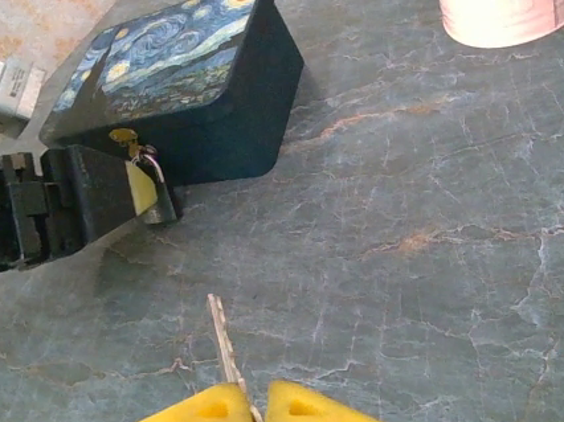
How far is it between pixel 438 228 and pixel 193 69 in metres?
0.183

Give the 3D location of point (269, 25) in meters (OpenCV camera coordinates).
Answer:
(-0.009, -0.129, 0.361)

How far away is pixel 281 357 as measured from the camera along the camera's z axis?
0.274 metres

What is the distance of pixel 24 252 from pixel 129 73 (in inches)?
6.40

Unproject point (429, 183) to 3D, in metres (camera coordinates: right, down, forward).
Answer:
(0.083, -0.016, 0.297)

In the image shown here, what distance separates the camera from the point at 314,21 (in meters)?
0.446

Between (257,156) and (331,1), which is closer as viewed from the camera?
(257,156)

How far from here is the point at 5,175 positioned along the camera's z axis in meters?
0.276

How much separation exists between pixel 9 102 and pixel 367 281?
0.236 m

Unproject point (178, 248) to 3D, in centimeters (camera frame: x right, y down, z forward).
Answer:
(-7.2, 2.6, 35.7)

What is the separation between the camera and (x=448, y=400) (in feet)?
0.744

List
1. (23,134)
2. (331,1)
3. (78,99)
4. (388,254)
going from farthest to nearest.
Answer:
(23,134)
(331,1)
(78,99)
(388,254)

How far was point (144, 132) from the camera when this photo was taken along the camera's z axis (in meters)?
0.343

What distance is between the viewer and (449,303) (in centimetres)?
25.2

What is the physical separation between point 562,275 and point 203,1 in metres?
0.303

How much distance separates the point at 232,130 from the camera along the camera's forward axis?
1.079 feet

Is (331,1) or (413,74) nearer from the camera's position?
(413,74)

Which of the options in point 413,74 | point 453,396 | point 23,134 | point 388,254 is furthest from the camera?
point 23,134

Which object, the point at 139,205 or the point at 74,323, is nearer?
the point at 139,205

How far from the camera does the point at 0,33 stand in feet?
2.182

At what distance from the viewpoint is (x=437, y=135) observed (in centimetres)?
31.5

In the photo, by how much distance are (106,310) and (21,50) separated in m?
0.499

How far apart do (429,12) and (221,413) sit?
1.225 ft
